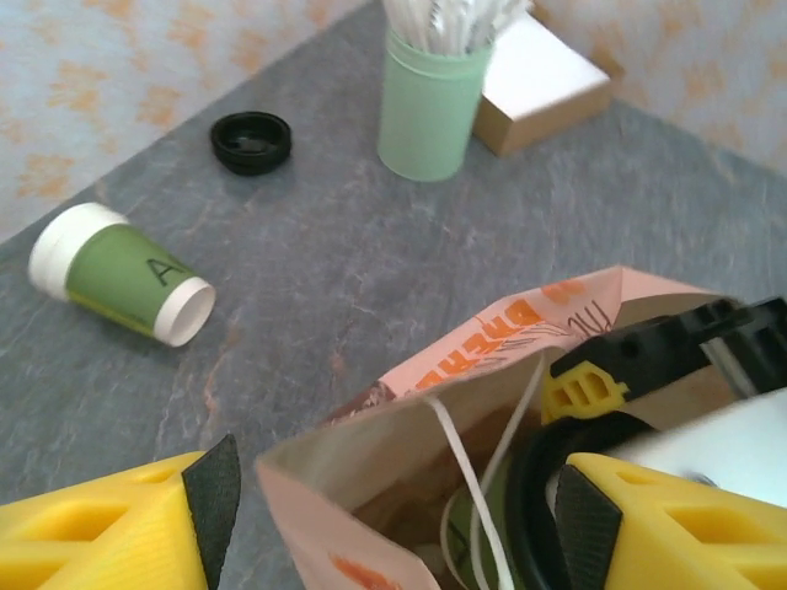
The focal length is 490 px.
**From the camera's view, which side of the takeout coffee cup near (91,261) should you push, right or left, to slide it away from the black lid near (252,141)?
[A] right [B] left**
[A]

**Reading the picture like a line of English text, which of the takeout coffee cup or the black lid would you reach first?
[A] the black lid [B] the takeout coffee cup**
[B]

